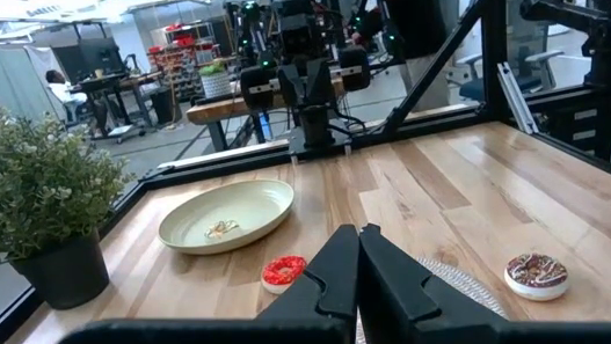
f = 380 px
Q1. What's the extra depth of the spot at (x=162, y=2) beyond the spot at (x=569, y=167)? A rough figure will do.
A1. The depth of the spot at (x=162, y=2) exceeds that of the spot at (x=569, y=167) by 354 cm.

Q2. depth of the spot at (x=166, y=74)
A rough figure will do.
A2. The picture puts the spot at (x=166, y=74) at a depth of 412 cm.

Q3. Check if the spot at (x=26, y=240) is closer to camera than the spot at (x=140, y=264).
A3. Yes.

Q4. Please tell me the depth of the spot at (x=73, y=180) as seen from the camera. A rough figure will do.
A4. Relative to the camera, the spot at (x=73, y=180) sits at a depth of 41 cm.

